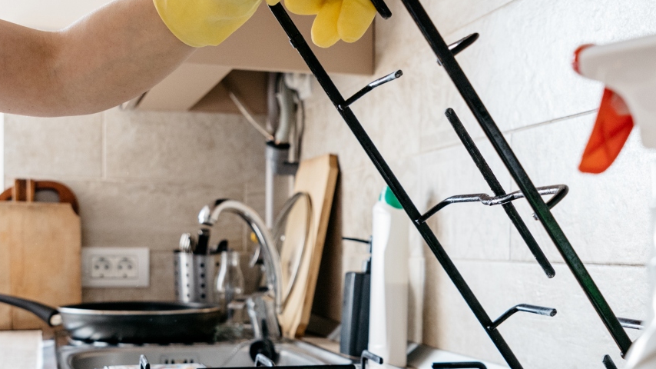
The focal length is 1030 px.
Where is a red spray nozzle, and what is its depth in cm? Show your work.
Position in the image: (606, 129)
Opposite edges: (593, 45), (603, 171)
Size in pixels = sqrt((603 - 593)**2 + (171 - 45)**2) = 126 px
True size ~ 6.1 cm
Distance from the camera = focal length * true size / size in pixels = 1030 * 6.1 / 126 = 49.9 cm
